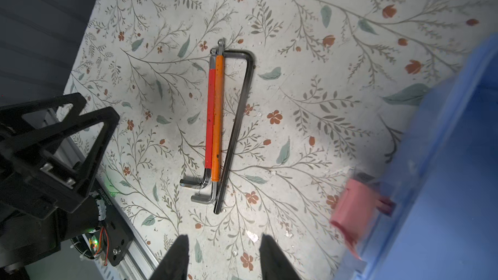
### With image x growing to the right, if the target is the pink latch at x=353, y=210 and the gripper is at the black hex key at x=238, y=120, is the error (target x minus gripper x) positive or negative?
Positive

### If the photo were read like a map with north at the top, which of the black hex key at x=238, y=120 or the pink latch at x=353, y=210 would be further south?
The pink latch

### If a vertical crop line were drawn between the pink latch at x=353, y=210 and the black hex key at x=238, y=120, which side, right or left, should you keep to retain the pink latch at x=353, y=210?
Right

